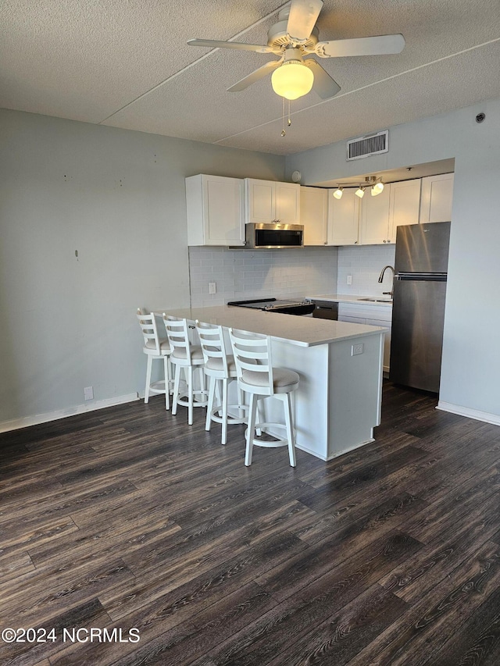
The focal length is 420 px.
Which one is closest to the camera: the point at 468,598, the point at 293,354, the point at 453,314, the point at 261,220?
the point at 468,598

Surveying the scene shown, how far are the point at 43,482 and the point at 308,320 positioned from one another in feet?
7.89

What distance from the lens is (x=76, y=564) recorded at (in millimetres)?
2125

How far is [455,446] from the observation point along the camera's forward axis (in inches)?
130

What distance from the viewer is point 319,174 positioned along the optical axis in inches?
203

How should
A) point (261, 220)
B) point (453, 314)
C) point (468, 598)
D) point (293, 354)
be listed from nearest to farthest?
point (468, 598)
point (293, 354)
point (453, 314)
point (261, 220)

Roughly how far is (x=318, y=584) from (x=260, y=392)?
1235mm

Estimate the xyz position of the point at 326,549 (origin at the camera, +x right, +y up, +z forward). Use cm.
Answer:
(39, -112, 218)

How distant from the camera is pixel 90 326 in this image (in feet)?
13.6

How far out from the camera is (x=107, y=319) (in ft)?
14.0

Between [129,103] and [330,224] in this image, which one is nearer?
[129,103]

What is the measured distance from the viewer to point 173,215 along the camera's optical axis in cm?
461

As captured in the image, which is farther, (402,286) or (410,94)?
(402,286)

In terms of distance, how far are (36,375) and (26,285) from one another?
32.4 inches

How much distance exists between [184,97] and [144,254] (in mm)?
1629

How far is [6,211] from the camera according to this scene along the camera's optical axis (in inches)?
141

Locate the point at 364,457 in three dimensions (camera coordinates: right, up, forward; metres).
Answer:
(0.86, -0.94, 3.15)

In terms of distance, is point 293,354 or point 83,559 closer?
point 83,559

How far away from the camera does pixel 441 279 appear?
13.6 feet

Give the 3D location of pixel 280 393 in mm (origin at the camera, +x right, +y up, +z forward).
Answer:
(207, -413, 2895)

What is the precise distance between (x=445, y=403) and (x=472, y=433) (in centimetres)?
57

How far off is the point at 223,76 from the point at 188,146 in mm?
1780

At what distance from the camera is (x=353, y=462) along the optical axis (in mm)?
3078
